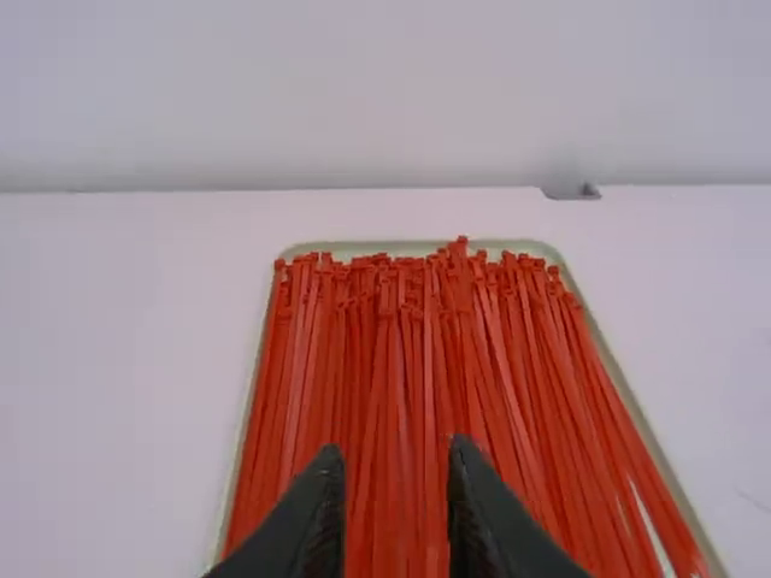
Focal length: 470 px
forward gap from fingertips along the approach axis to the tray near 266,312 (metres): 0.259
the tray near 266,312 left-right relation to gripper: left
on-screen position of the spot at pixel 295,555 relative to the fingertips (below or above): below
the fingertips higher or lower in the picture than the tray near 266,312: lower
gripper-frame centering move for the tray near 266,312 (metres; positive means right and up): (-0.103, -0.106)
